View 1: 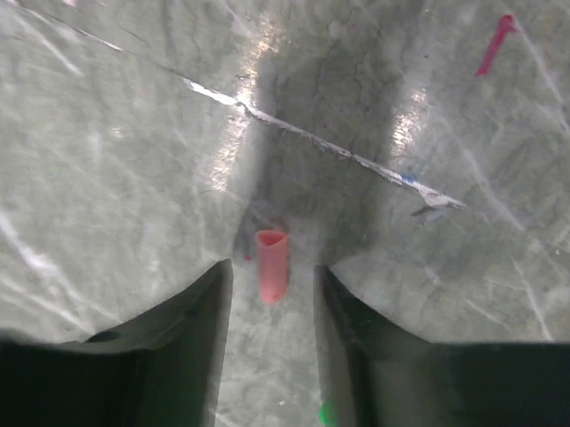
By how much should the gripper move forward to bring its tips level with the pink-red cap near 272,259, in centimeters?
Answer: 0.5 centimeters
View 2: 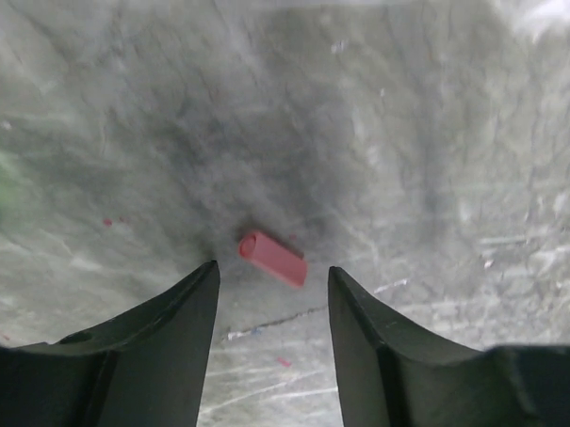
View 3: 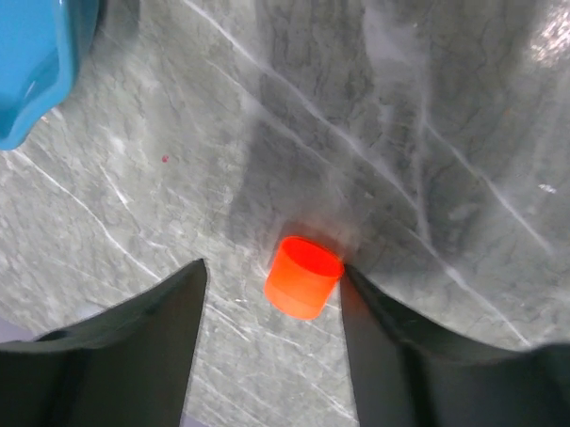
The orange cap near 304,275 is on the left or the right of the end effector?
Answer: Right
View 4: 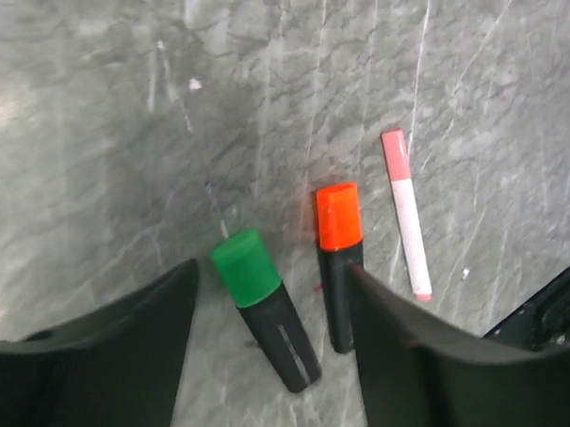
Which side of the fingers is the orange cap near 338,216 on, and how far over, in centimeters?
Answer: Right by 3.3 centimeters
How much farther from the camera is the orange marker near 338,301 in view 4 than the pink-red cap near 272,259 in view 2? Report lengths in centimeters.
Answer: 7.1 centimeters
